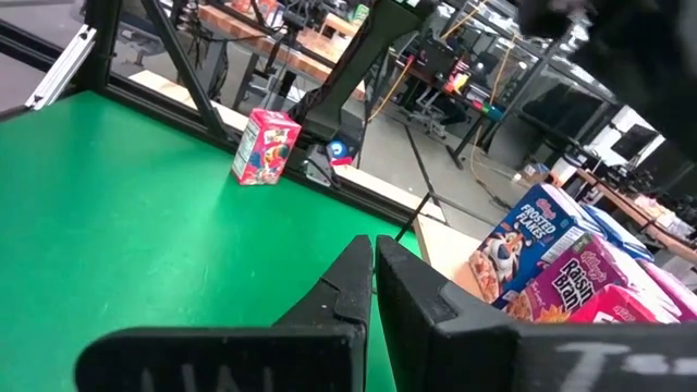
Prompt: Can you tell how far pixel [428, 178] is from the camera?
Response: That's 366.7 centimetres.

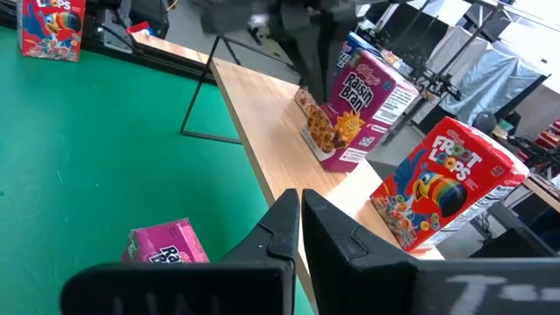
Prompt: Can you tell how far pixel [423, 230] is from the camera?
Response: That's 26.5 centimetres.

